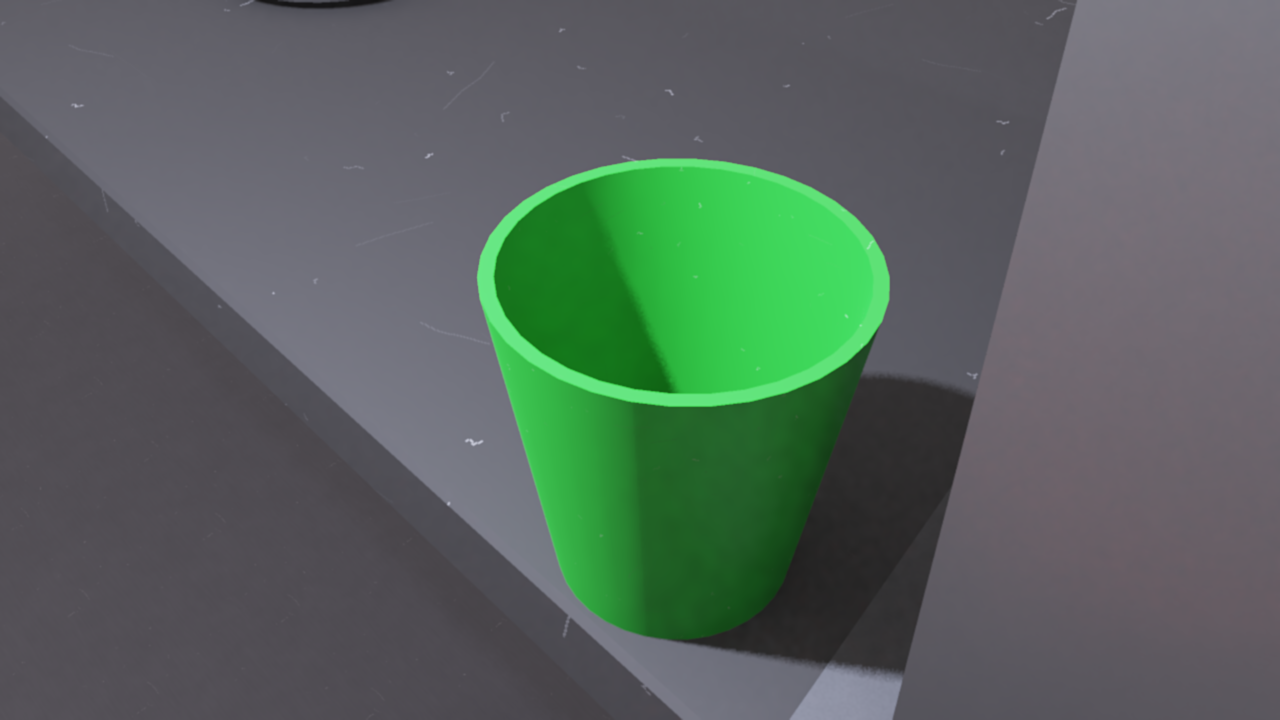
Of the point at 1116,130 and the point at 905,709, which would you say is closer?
the point at 1116,130

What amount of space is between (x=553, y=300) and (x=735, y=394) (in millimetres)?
71

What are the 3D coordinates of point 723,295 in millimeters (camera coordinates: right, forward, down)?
(20, 277, -15)

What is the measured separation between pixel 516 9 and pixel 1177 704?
1.343ft

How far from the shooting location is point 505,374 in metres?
0.23

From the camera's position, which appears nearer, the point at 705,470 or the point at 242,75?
the point at 705,470

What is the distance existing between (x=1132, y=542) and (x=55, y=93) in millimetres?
428

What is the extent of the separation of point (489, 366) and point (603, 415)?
133 millimetres

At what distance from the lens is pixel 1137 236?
154 mm

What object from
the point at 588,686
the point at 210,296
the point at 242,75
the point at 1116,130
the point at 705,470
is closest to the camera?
the point at 1116,130

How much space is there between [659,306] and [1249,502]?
14.5 centimetres

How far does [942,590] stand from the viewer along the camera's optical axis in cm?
21.5

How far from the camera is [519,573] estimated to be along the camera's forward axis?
285 mm

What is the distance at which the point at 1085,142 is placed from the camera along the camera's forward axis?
0.15 meters

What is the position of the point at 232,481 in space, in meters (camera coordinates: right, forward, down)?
(-0.539, 1.568, 0.161)

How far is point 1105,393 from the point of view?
170 millimetres

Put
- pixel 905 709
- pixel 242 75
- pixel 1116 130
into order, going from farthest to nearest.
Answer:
pixel 242 75 → pixel 905 709 → pixel 1116 130

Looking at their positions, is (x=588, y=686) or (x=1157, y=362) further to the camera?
(x=588, y=686)

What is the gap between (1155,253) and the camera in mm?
154

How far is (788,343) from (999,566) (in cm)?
8.4

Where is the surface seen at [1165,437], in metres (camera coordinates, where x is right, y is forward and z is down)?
(0.074, 0.167, 0.011)

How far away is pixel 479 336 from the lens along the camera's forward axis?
34.8 centimetres

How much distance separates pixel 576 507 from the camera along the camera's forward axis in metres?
0.24
